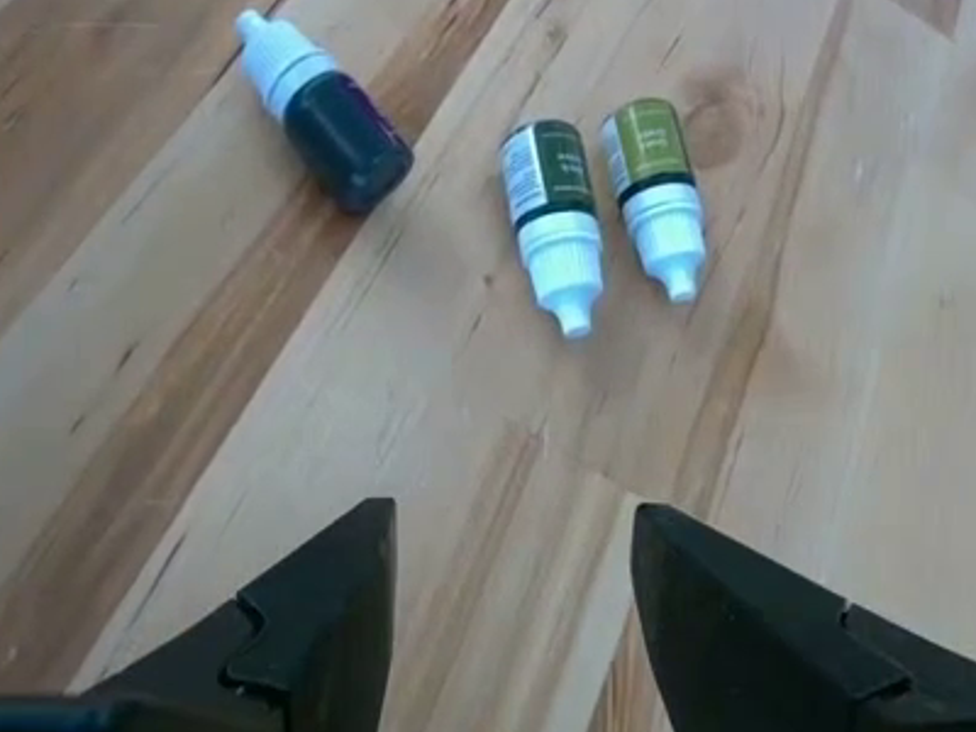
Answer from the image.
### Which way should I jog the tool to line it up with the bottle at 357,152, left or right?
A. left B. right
A.

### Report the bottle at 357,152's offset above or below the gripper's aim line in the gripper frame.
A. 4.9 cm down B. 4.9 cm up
B.

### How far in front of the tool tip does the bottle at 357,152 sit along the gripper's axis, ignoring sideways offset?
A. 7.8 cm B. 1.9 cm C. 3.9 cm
A.

